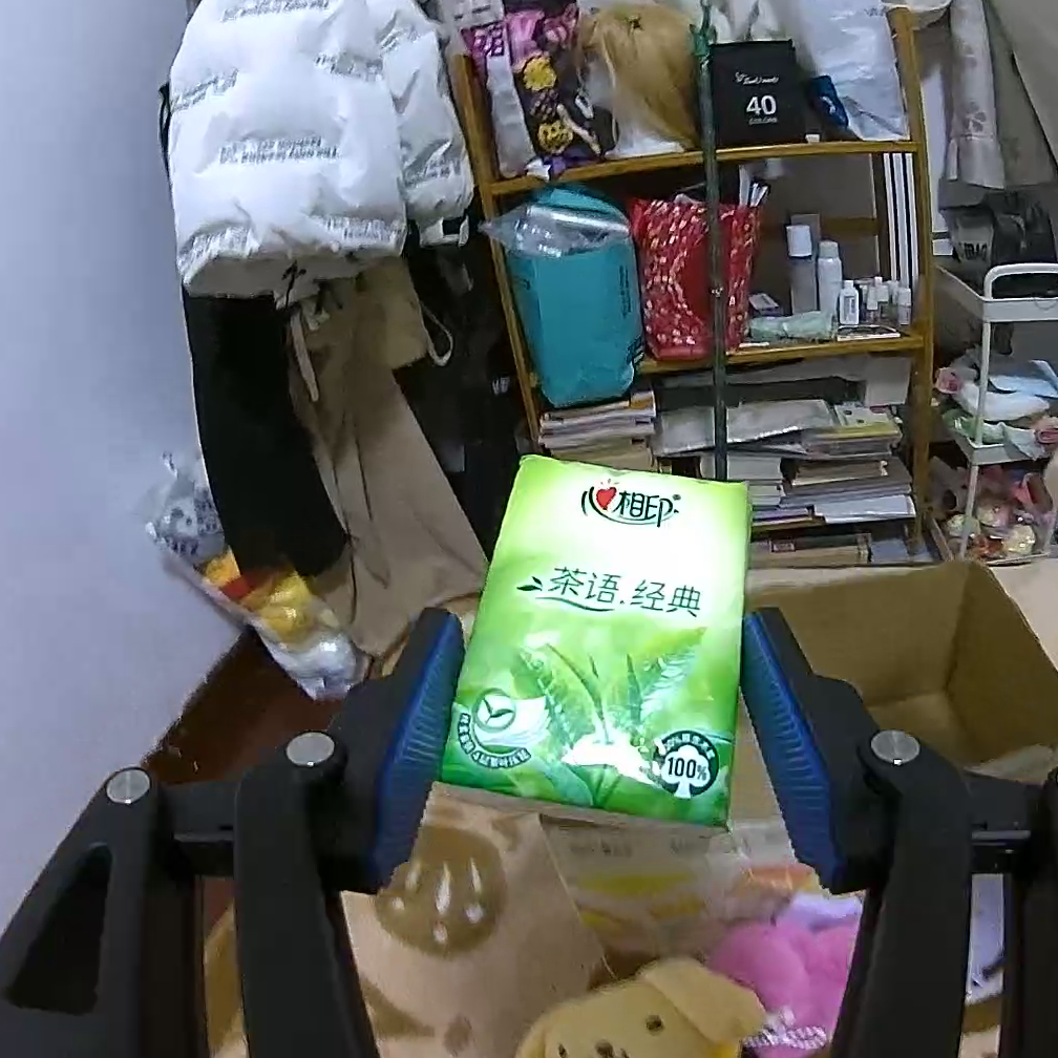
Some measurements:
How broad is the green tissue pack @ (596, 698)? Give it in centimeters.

4.7 centimeters.

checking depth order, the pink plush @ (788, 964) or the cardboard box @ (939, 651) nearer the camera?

The pink plush.

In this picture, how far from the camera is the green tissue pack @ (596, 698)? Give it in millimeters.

103 millimeters.

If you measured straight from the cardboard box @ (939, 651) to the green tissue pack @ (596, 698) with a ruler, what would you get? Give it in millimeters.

347 millimeters.

